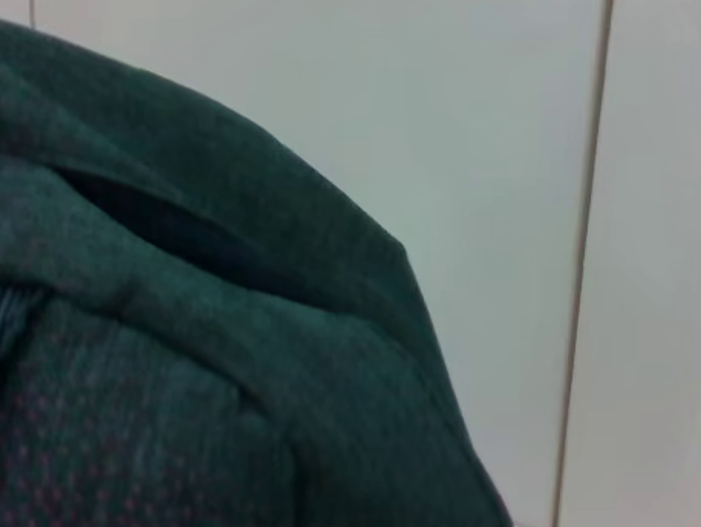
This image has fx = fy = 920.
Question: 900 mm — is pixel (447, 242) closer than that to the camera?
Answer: Yes.

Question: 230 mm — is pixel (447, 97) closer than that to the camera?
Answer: No.

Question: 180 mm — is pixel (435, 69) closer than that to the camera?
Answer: No.

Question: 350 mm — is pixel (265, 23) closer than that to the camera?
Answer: No.

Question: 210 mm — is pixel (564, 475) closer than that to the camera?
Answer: No.

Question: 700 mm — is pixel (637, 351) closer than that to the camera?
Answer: Yes.

